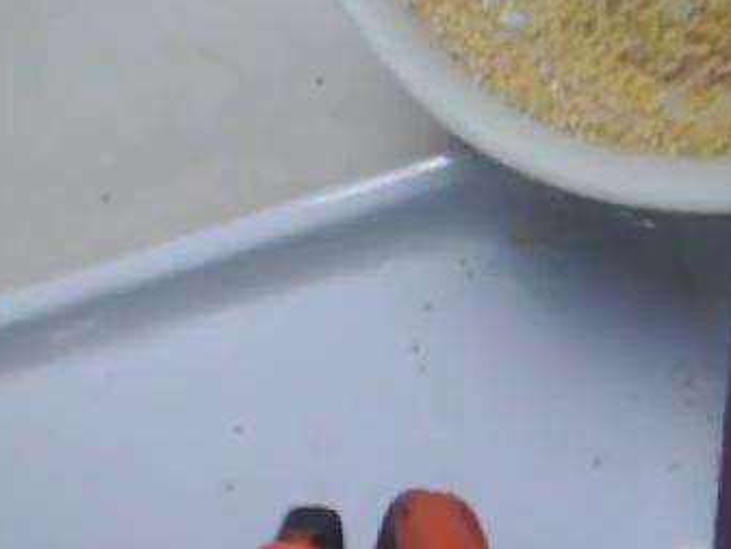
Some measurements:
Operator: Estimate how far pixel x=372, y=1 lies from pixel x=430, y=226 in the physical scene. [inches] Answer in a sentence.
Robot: They're about 2.3 inches apart.
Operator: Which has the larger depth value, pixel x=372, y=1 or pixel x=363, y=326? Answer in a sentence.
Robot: Pixel x=363, y=326 is further.
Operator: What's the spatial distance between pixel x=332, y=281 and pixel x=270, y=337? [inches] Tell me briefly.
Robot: About 0.7 inches, straight-line.
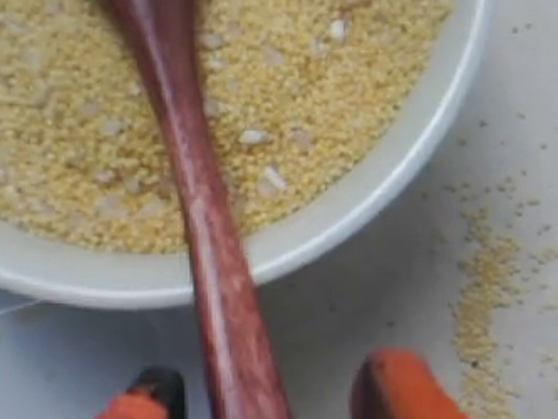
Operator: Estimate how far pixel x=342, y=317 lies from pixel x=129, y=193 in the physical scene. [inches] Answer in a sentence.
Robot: They're about 2.7 inches apart.
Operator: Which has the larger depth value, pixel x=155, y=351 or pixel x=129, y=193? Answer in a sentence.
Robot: Pixel x=155, y=351 is further.
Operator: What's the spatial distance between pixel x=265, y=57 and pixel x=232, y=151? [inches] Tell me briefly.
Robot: About 0.7 inches, straight-line.
